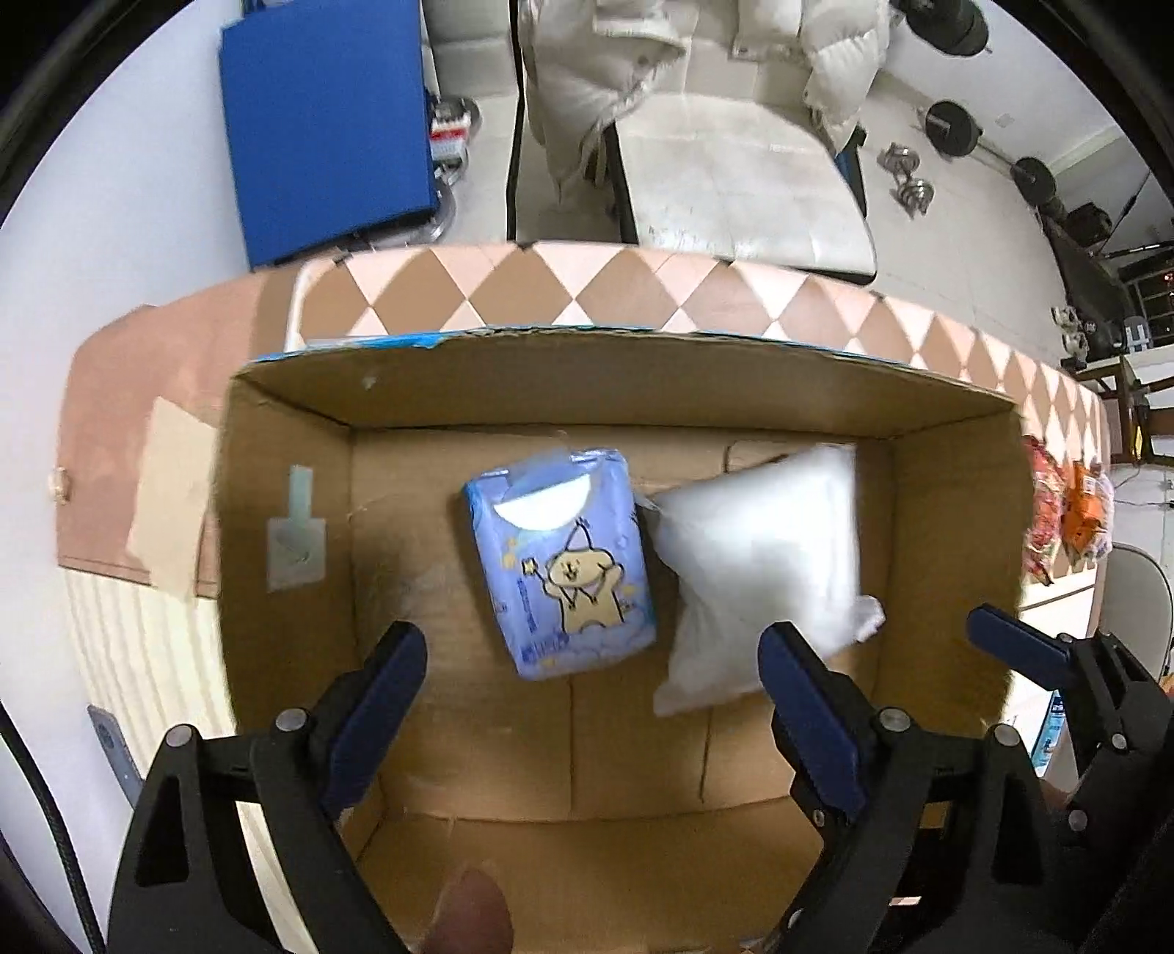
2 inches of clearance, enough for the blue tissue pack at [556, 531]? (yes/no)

no

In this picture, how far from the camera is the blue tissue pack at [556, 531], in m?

0.202 metres

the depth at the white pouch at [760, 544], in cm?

19.4 centimetres

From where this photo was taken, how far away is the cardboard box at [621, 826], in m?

0.227 metres

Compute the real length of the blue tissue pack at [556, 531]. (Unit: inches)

4.1 inches

